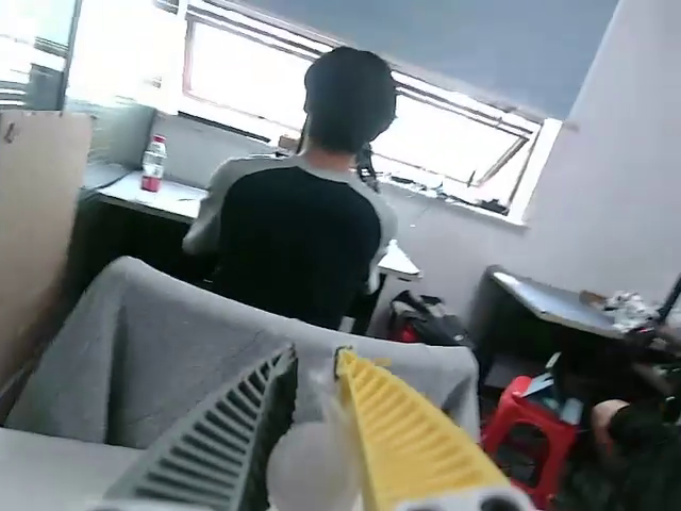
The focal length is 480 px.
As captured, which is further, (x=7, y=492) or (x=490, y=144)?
(x=490, y=144)

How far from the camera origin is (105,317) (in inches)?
23.01

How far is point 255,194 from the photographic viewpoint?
0.888 meters

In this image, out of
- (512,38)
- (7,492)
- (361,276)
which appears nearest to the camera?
(7,492)

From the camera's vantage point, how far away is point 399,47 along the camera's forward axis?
6.449 feet

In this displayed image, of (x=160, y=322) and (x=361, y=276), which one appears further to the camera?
(x=361, y=276)

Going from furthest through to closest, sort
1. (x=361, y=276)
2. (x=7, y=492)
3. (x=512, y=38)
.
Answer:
1. (x=512, y=38)
2. (x=361, y=276)
3. (x=7, y=492)

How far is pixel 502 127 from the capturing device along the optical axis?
2.230 meters

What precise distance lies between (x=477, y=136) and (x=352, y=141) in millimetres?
1498

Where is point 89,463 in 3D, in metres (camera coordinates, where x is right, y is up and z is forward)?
(-0.289, -0.236, 0.552)

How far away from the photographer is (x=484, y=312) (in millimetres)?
2419

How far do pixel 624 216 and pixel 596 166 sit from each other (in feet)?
0.975

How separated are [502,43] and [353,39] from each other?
619 mm

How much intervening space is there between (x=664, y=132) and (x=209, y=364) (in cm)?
249.0

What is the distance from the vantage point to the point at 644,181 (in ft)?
7.660

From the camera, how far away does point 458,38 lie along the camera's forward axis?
1.976 meters

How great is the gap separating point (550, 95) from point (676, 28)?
69.2 cm

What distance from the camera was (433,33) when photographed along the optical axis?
1.963 m

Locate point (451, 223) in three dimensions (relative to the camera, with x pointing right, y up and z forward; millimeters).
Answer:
(524, 163, 2298)

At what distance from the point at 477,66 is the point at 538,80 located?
0.277 metres

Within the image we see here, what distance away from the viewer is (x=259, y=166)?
0.914 m

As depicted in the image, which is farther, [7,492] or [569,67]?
[569,67]

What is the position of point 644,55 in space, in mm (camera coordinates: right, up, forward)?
(1361, 907, 2163)
